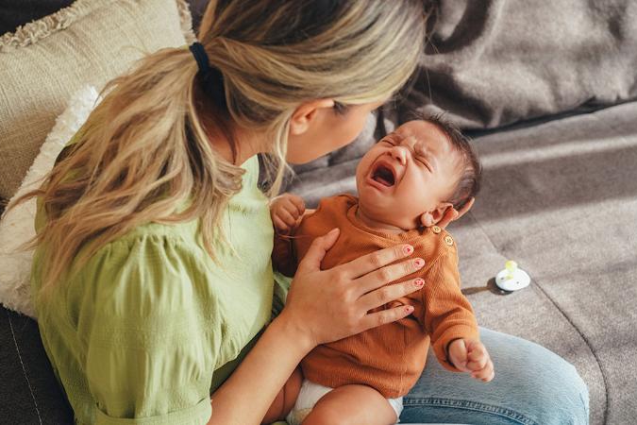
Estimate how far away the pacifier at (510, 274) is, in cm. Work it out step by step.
Opposite edges: (504, 265), (529, 285)
Real size ≈ 7.2 cm
Size in the image = √((529 − 504)² + (285 − 265)²) = 32 px
Focal length ≈ 650 px
Distance = focal length × real size / size in the image = 650 × 7.2 / 32 = 146.2 cm
